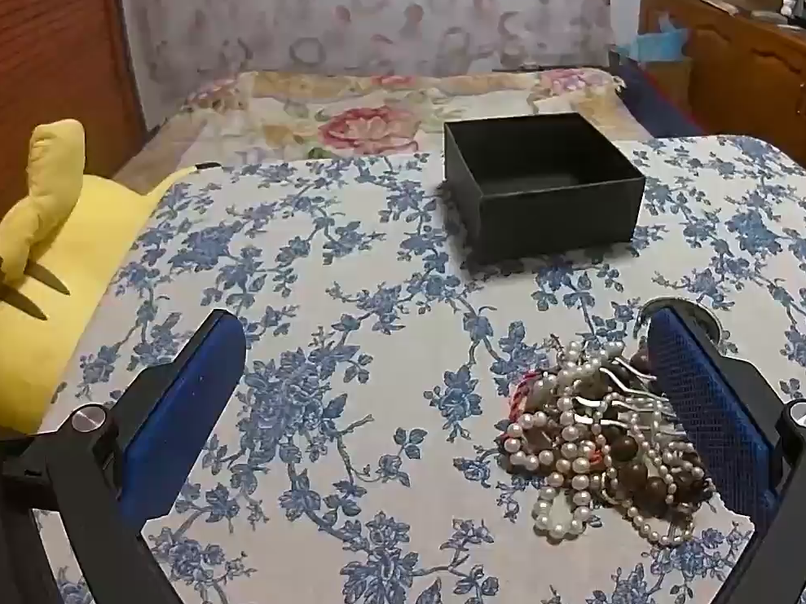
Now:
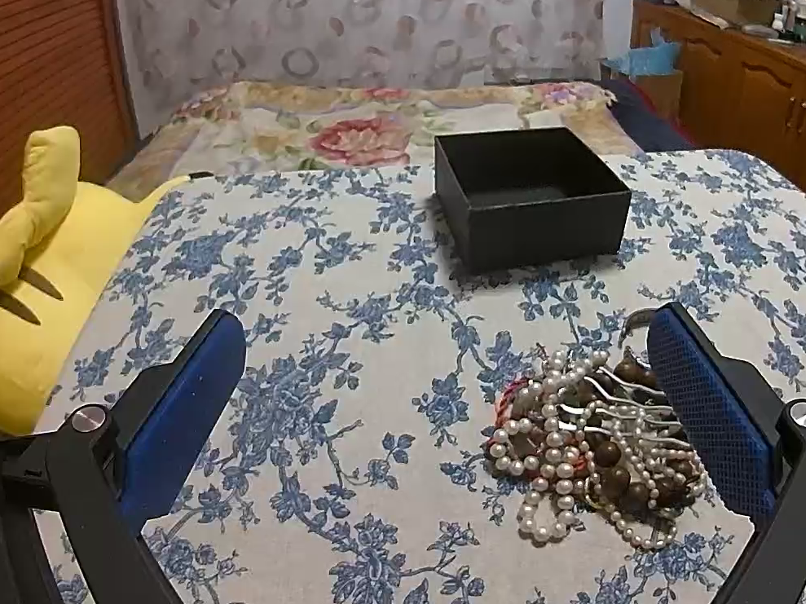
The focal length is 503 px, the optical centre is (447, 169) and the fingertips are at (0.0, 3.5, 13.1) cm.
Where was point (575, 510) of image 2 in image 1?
[591, 506]
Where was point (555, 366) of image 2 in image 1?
[570, 357]
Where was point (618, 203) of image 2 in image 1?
[631, 190]
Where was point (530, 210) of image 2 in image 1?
[542, 198]
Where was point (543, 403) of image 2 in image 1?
[559, 395]
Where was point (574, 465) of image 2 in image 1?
[590, 459]
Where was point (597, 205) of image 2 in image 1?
[610, 191]
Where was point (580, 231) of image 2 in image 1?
[593, 219]
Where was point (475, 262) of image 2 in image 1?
[487, 252]
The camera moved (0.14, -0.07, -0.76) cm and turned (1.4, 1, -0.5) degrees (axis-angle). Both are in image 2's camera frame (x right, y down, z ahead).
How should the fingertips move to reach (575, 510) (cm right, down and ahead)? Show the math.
Same point in image 1: (591, 506)
Lens distortion: too large to triangulate
Estimated depth ≈ 19.5 cm
Right of the camera ≈ 6.1 cm
Down from the camera ≈ 16.4 cm
Offset = (right, down, depth) - fingertips = (6.1, 16.4, 19.5) - (0.0, 3.5, 13.1) = (6.1, 12.9, 6.4) cm
Between the fingers? no
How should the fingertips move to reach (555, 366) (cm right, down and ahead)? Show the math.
Same point in image 1: (570, 357)
Lens distortion: too large to triangulate
Estimated depth ≈ 25.1 cm
Right of the camera ≈ 5.8 cm
Down from the camera ≈ 10.5 cm
Offset = (right, down, depth) - fingertips = (5.8, 10.5, 25.1) - (0.0, 3.5, 13.1) = (5.8, 7.0, 12.0) cm
Between the fingers? no
